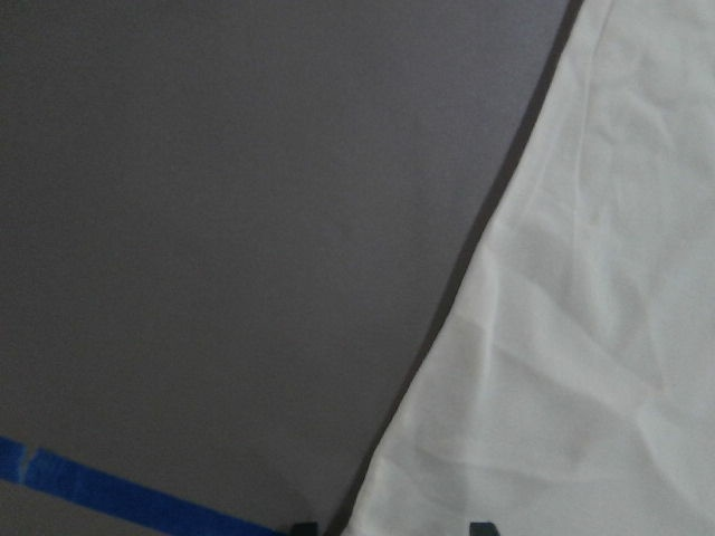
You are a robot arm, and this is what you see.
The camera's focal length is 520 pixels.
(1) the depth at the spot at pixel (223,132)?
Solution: approximately 15.0 centimeters
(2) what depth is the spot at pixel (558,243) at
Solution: approximately 17.4 centimeters
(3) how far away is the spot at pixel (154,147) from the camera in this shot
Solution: approximately 14.5 centimeters
